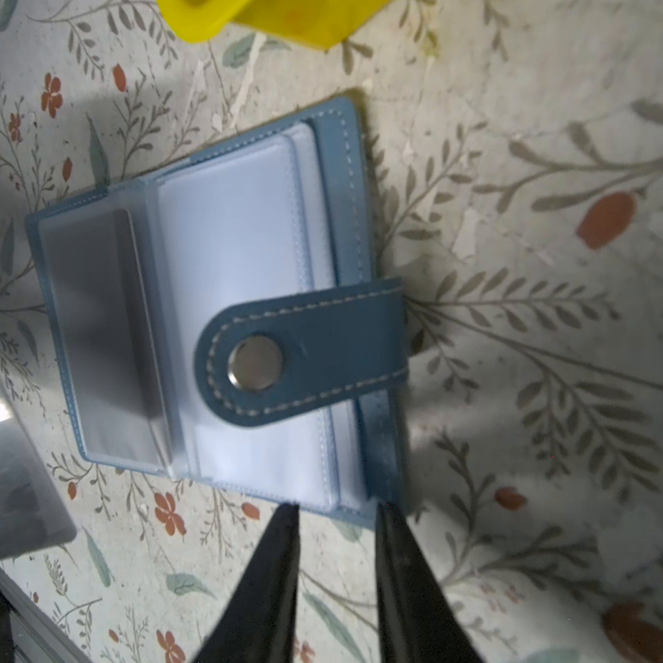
If only the right half of the picture were blacked out, would the small blue leather-like card holder at column 229, row 335 be mostly blacked out too?
Answer:
No
If I flick the small blue leather-like card holder at column 229, row 335 sideways toward whichever left-or-right border of the image is farthest, does it go left or right?
Answer:
Right
